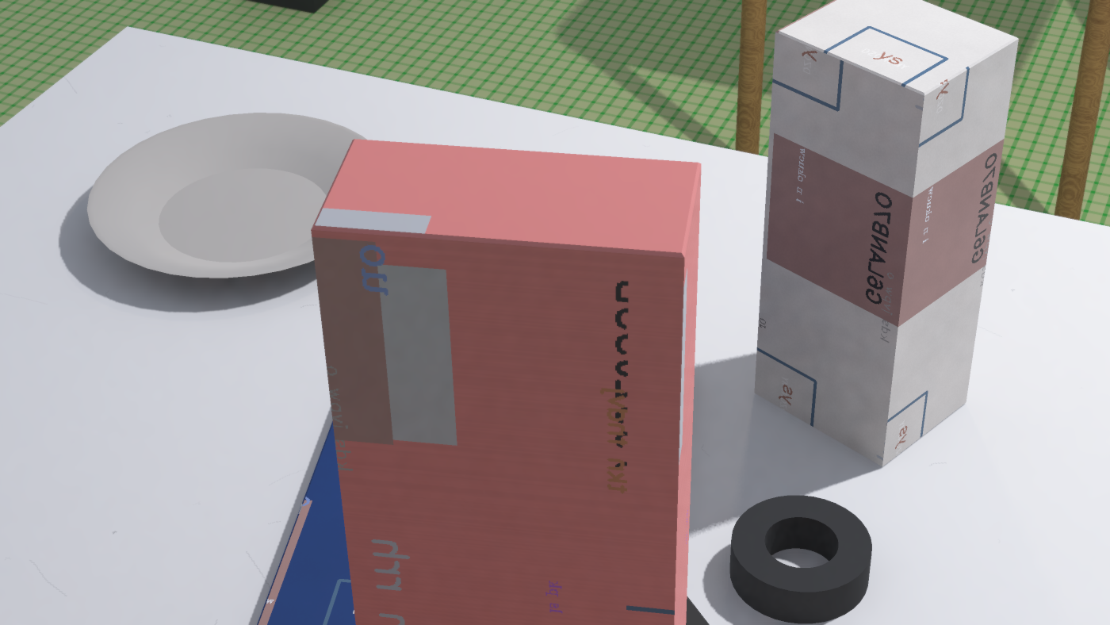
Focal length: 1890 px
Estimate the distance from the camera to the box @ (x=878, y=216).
approximately 32.3 inches
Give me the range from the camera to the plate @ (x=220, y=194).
approximately 42.7 inches
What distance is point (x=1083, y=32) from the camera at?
approximately 99.8 inches
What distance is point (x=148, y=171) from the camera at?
approximately 42.9 inches
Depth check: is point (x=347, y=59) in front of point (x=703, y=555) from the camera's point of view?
no
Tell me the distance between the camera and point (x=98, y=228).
approximately 40.6 inches
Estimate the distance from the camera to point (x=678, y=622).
approximately 20.4 inches
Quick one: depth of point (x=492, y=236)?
approximately 17.2 inches
